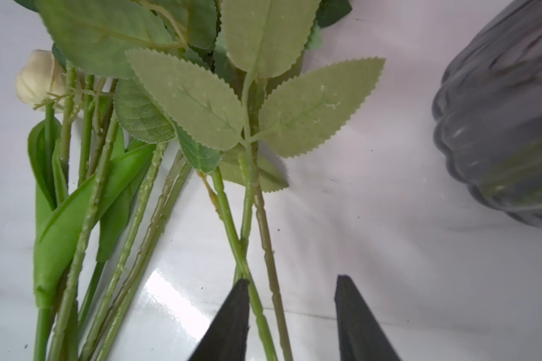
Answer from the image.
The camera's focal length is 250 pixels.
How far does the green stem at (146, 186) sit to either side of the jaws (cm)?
9.1 centimetres to the left
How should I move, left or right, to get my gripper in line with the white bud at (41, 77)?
Left
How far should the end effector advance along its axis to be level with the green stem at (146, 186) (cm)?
7.0 centimetres
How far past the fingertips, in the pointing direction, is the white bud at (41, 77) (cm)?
11.0 centimetres
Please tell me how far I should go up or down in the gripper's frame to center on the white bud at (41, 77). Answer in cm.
5.5 centimetres up
